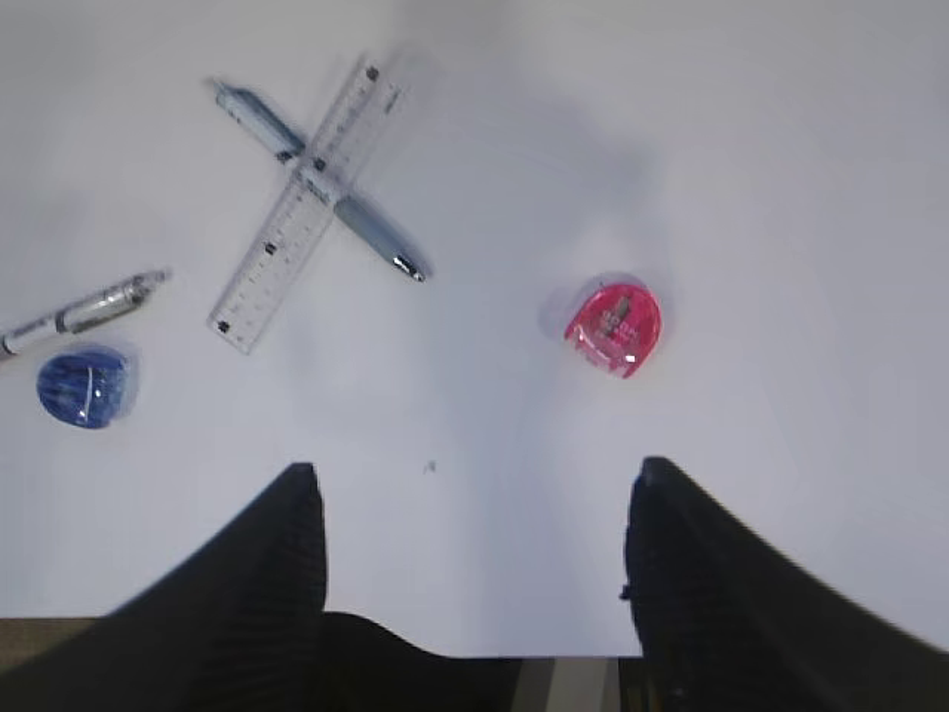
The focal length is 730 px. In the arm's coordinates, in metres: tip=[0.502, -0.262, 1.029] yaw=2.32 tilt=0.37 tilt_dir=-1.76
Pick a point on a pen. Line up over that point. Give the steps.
Pen: at (123, 297)
Spot straight below the gripper: (566, 325)
Offset right in the picture ≈ -0.227 m
Offset up in the picture ≈ 0.007 m
Picture right, in the arm's axes = (cos(yaw), sin(yaw)) = (cos(2.32), sin(2.32)) = (-0.681, 0.732)
Picture up, in the arm's axes = (-sin(yaw), cos(yaw)) = (-0.732, -0.681)
Move = offset right × picture right + offset up × picture up = -0.227 × (-0.681, 0.732) + 0.007 × (-0.732, -0.681) = (0.149, -0.171) m
New position = tip + move = (0.502, -0.262) + (0.149, -0.171) = (0.651, -0.433) m
Length of the move = √(0.149² + (-0.171)²) = 0.227 m
Lined up before moving (within 0.02 m)? 0.227 ≥ 0.02, so no
